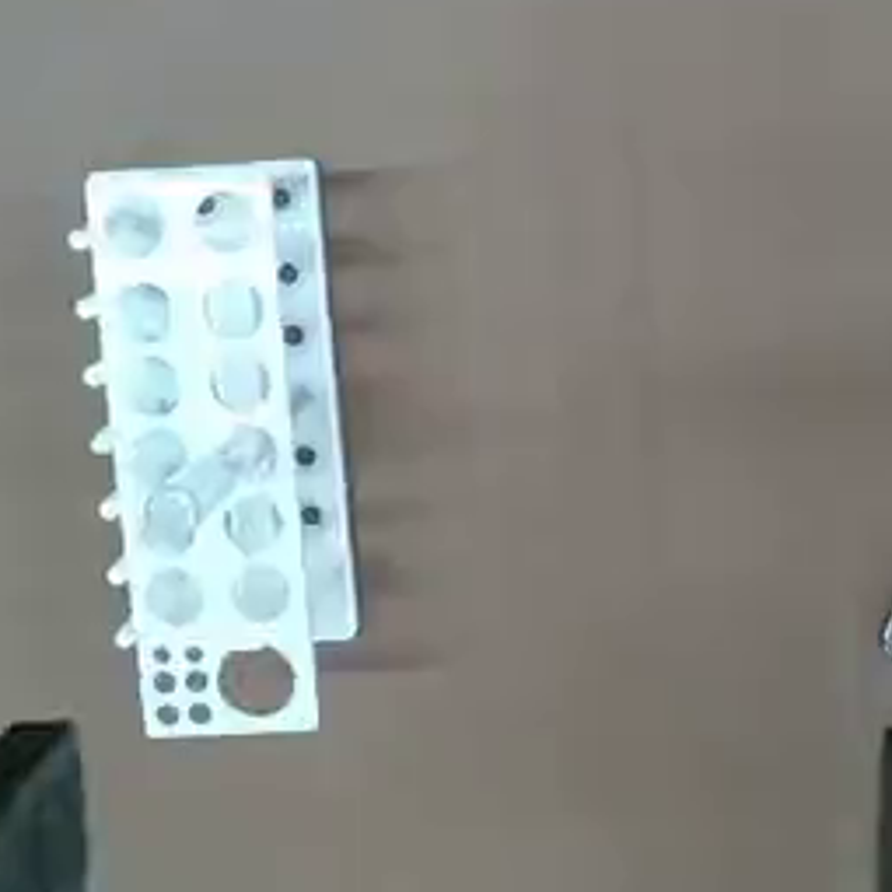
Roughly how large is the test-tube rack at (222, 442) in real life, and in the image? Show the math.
Actual size ≈ 22.5 cm
Edge pixels: (194, 165), (245, 733)
Size in the image = √((245 - 194)² + (733 - 165)²) = 570 px
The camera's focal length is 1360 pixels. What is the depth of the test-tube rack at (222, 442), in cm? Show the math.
Distance from the camera = focal length · actual size / size in the image = 1360 · 22.5 / 570 = 53.7 cm
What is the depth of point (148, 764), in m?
0.646
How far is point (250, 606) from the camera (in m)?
0.532
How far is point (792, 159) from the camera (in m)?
0.593
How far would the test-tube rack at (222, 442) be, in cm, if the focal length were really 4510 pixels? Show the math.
Distance from the camera = focal length · actual size / size in the image = 4510 · 22.5 / 570 = 178.0 cm
